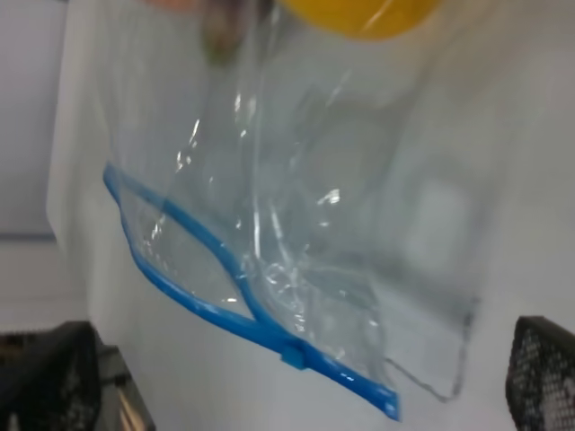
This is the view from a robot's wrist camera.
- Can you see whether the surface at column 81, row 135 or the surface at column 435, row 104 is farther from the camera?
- the surface at column 81, row 135
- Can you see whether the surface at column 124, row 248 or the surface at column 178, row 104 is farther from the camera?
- the surface at column 124, row 248
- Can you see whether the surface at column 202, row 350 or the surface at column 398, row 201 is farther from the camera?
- the surface at column 202, row 350
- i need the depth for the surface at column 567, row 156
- about 16.4 centimeters
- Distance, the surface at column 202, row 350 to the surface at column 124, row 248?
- about 20.4 centimeters
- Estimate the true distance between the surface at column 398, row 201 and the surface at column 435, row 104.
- about 4.0 centimeters
